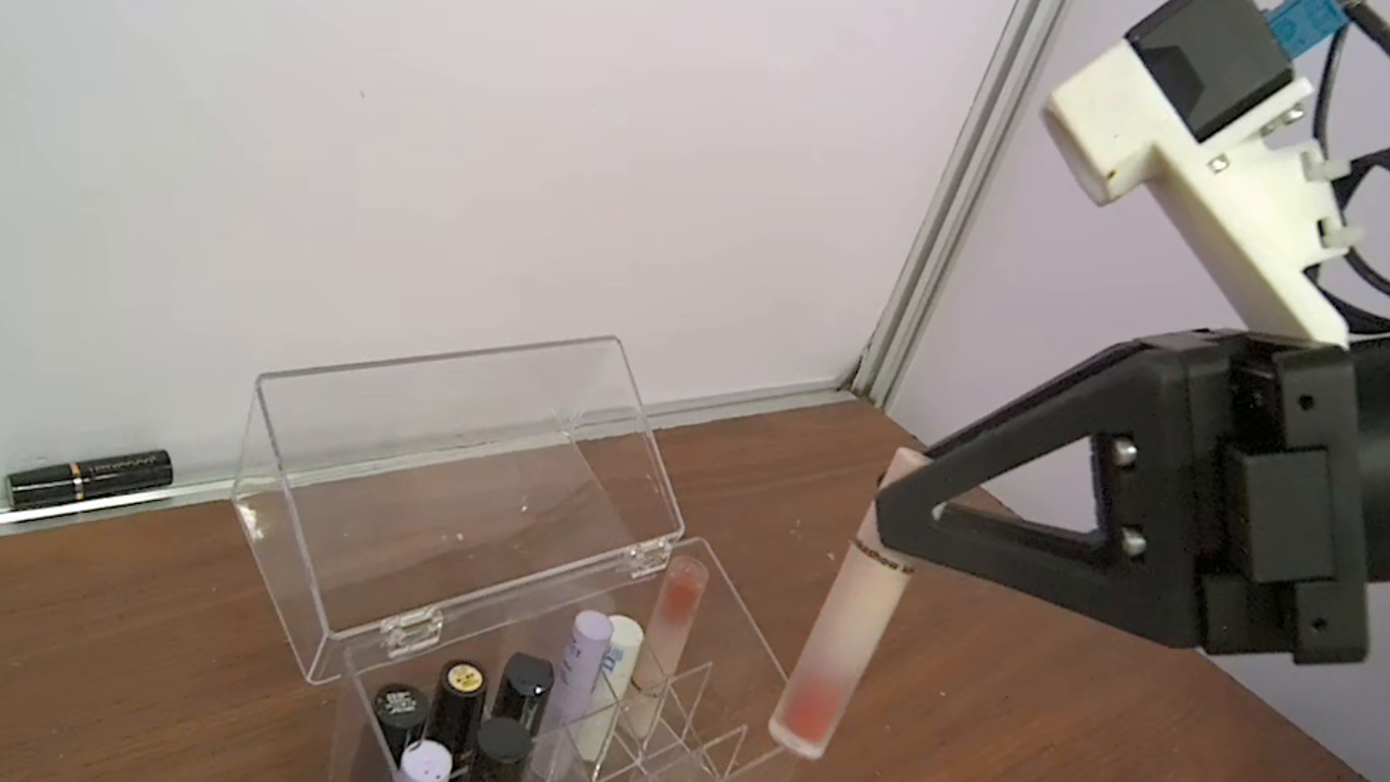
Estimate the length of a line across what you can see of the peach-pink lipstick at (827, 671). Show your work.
Actual span: about 6.6 cm
Edges: (790, 750), (885, 549)
Apparent span = sqrt((885 - 790)^2 + (750 - 549)^2) = 222 px
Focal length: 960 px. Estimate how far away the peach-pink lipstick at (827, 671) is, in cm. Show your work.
Distance from the camera = focal length * actual span / apparent span = 960 * 6.6 / 222 = 28.5 cm
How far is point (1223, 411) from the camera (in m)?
0.22
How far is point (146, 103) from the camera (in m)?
0.44
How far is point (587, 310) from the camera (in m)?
0.67
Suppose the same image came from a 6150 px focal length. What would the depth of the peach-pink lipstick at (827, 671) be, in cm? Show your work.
Distance from the camera = focal length * actual span / apparent span = 6150 * 6.6 / 222 = 182.8 cm
